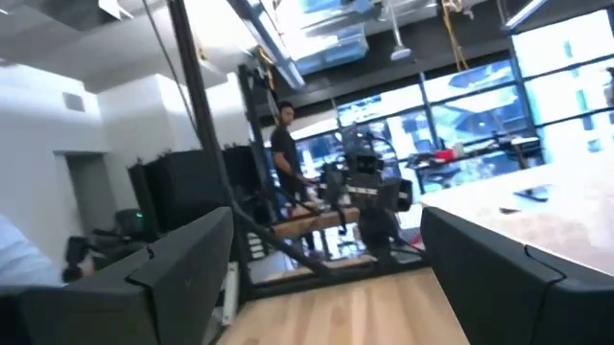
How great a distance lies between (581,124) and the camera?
3.975 meters

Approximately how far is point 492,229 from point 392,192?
0.182 m

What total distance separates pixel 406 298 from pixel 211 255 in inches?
23.05

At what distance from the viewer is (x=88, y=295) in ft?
0.146

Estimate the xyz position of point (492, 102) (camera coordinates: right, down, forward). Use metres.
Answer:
(2.536, -0.972, 4.211)

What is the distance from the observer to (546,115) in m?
4.089

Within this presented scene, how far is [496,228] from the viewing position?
17.31 inches

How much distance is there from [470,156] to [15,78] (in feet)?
16.783

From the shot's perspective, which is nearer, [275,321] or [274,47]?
[275,321]

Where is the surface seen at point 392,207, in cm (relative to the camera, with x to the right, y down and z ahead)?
(16.1, 6.3, 58.0)

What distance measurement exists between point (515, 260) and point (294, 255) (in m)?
0.772

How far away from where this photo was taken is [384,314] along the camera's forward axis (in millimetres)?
552

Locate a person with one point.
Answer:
(285, 153)

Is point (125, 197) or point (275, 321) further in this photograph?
point (125, 197)

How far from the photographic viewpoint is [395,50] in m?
4.441

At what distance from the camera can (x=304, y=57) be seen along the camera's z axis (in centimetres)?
431.0

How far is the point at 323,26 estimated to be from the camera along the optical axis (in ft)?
12.989

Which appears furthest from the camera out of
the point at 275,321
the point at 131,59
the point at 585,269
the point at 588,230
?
the point at 131,59
